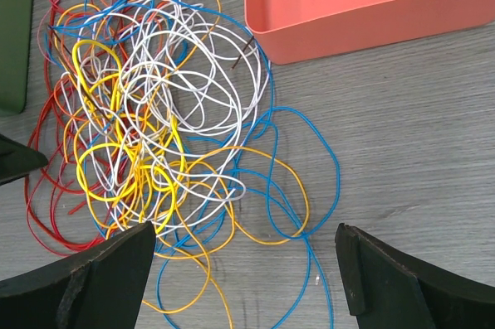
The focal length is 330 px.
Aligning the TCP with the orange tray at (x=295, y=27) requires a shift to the right.
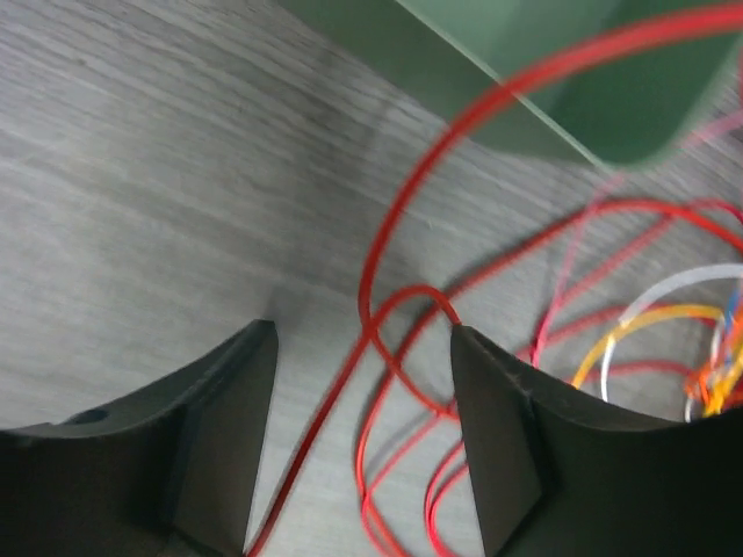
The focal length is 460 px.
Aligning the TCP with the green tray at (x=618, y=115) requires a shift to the right.
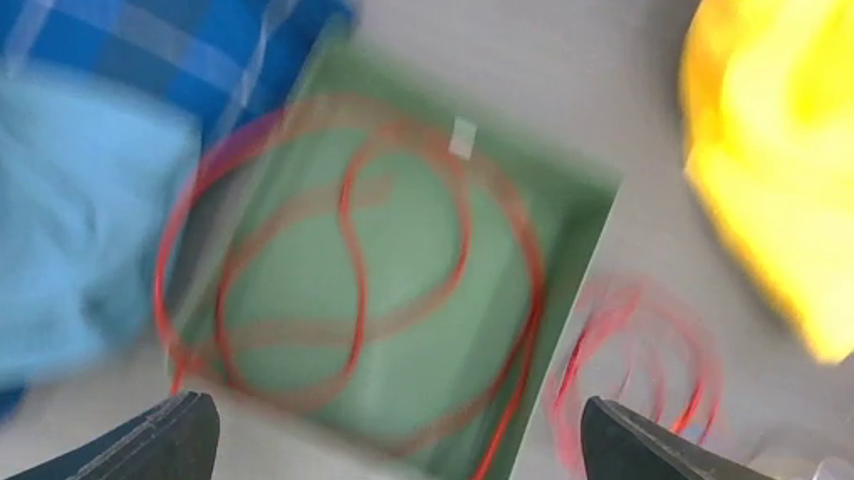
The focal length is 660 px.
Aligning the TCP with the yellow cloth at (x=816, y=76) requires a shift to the right.
